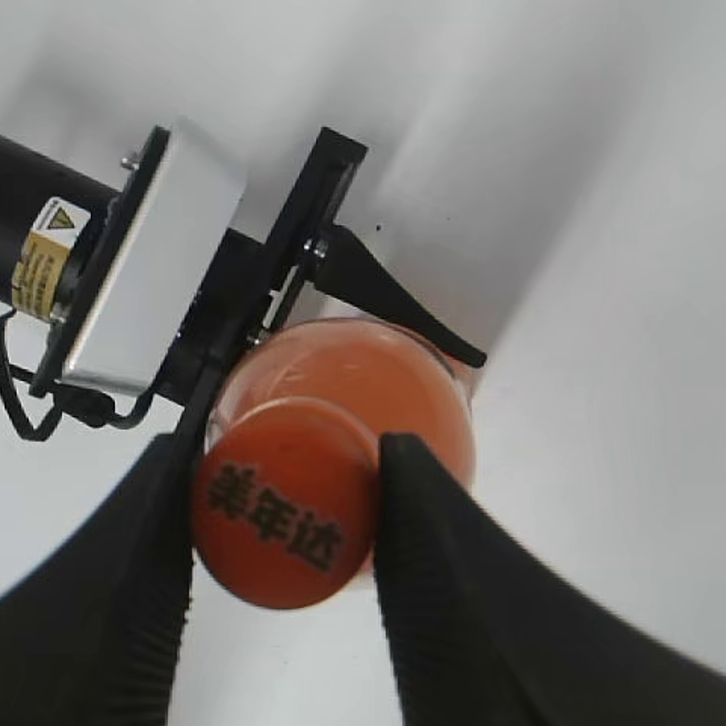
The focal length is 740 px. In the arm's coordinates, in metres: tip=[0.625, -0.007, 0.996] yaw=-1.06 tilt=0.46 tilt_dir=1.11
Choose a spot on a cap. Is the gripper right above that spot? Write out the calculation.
Cap: pixel (285, 522)
Spot straight below the gripper: (287, 493)
Error right in the image ≈ 0.003 m
Error up in the image ≈ -0.001 m
Image right, in the arm's axes = (cos(yaw), sin(yaw)) = (cos(-1.06), sin(-1.06)) = (0.489, -0.872)
Image up, in the arm's axes = (-sin(yaw), cos(yaw)) = (0.872, 0.489)
Move = error right × image right + error up × image up = 0.003 × (0.489, -0.872) + (-0.001) × (0.872, 0.489) = (0.001, -0.003) m
New position = tip + move = (0.625, -0.007) + (0.001, -0.003) = (0.626, -0.010) m
Distance to move = √(0.001² + (-0.003)²) = 0.003 m
Lined up (within 0.02 m)? 0.003 < 0.02, so yes
